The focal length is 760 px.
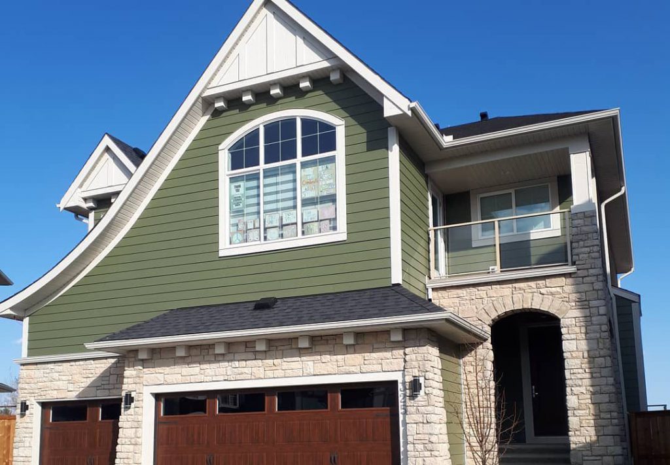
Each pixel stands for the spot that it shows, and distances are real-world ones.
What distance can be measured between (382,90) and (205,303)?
5.12 meters

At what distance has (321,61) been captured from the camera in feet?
45.5

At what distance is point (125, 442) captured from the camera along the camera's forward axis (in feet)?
42.4

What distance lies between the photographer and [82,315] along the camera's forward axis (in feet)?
50.8

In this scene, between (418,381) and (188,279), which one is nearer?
(418,381)

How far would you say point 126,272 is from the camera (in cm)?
1516

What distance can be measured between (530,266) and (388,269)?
265cm

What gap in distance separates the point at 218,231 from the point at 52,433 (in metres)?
5.45

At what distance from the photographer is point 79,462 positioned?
14.7 m

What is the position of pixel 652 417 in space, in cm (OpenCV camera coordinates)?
(571, 334, 1362)

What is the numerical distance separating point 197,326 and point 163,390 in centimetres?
129

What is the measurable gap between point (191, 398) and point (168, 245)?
3329 mm

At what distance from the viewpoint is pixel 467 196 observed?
1586cm

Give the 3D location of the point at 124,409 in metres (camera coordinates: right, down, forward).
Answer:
(-3.64, 3.07, 13.09)

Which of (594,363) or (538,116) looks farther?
(538,116)

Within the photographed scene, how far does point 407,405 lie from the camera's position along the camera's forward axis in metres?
11.1

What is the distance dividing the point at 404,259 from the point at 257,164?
11.5 feet

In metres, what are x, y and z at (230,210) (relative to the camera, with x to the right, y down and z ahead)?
(-2.00, -0.41, 14.51)

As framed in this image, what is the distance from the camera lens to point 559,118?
1376 cm

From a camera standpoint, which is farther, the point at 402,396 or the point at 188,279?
the point at 188,279

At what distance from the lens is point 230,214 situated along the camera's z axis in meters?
14.5
